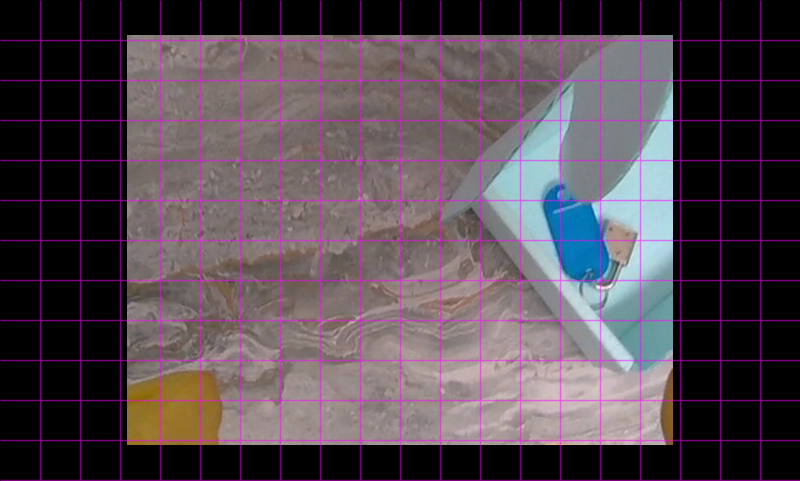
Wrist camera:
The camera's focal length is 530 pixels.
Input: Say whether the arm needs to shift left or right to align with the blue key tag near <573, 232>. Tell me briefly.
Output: right
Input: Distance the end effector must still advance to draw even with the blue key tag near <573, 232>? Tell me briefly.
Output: Close to 153 millimetres.
